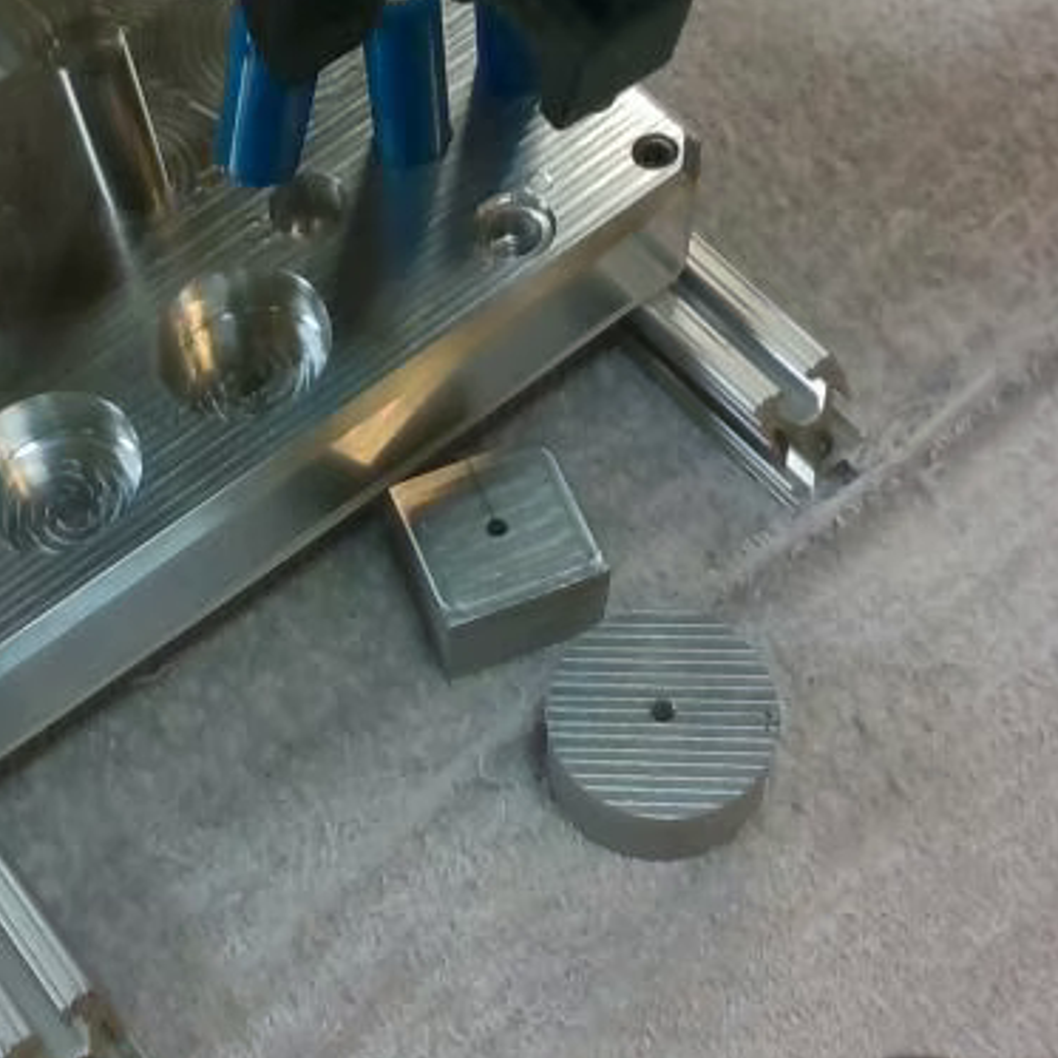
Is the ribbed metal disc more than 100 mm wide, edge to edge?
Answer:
No
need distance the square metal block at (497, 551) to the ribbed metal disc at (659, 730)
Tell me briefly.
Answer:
Best guess: 56 mm.
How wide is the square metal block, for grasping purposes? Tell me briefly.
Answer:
About 42 mm, judging by the image.
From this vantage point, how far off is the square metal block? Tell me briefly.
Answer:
392 mm or so.
